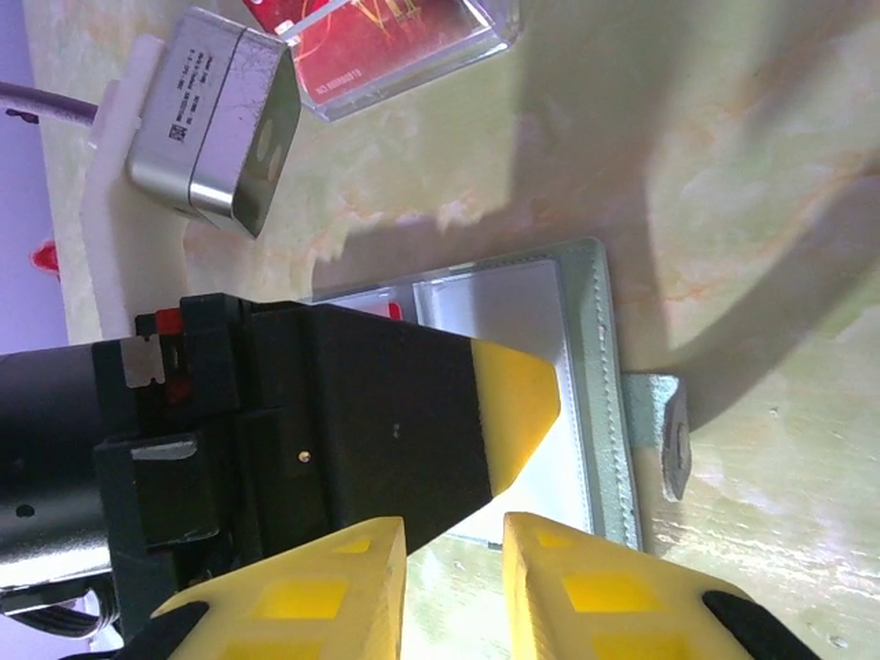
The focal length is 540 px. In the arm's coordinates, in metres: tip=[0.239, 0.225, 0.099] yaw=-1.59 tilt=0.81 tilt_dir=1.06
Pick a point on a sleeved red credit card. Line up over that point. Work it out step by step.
Sleeved red credit card: pixel (367, 40)
Going straight down, the gripper lands at: (652, 434)
Gap right in the picture ≈ -0.094 m
Gap up in the picture ≈ 0.133 m
Picture right, in the arm's axes = (cos(yaw), sin(yaw)) = (cos(-1.59), sin(-1.59)) = (-0.019, -1.000)
Picture up, in the arm's axes = (-sin(yaw), cos(yaw)) = (1.000, -0.019)
Move = gap right * picture right + gap up * picture up = -0.094 * (-0.019, -1.000) + 0.133 * (1.000, -0.019) = (0.135, 0.091) m
Goal = tip + move = (0.239, 0.225) + (0.135, 0.091) = (0.374, 0.316) m
Distance to move = sqrt(0.135^2 + 0.091^2) = 0.163 m
Lined up already (within 0.02 m)? 0.163 >= 0.02, so no
